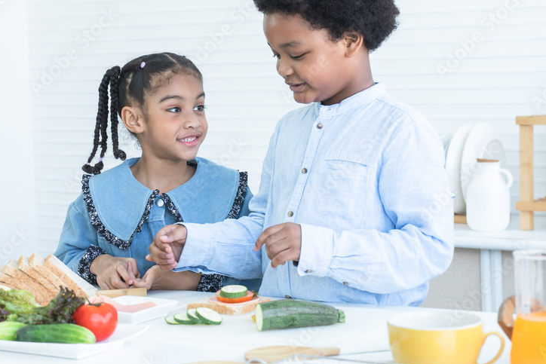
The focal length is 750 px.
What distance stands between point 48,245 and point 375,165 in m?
3.09

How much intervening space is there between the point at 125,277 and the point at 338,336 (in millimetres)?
706

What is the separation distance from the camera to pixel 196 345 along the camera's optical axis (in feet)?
4.22

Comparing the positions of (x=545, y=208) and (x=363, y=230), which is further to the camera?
(x=545, y=208)

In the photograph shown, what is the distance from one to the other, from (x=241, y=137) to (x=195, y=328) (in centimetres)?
243

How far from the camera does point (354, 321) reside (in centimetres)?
144

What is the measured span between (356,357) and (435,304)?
5.33 ft

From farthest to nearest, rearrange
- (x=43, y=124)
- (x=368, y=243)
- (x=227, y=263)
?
1. (x=43, y=124)
2. (x=227, y=263)
3. (x=368, y=243)

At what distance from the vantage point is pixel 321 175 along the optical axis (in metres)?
1.75

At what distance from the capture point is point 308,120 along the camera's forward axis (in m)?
1.86

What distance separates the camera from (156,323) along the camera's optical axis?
1467mm

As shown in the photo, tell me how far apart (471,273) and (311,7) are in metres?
1.39

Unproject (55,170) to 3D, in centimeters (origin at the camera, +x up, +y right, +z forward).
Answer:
(7, -126, 432)

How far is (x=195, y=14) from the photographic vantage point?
3.85m

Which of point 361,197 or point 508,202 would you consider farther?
point 508,202

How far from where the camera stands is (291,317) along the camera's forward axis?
4.44ft

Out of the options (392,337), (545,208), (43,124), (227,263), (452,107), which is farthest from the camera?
(43,124)

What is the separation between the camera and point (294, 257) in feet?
4.80

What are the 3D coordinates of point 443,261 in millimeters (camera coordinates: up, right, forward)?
(-168, 358, 1575)

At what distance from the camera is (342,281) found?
5.08 ft

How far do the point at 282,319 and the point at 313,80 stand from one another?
578 mm

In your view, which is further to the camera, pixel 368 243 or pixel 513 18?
pixel 513 18

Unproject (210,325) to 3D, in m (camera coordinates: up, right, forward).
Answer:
(-0.27, -0.12, 1.43)
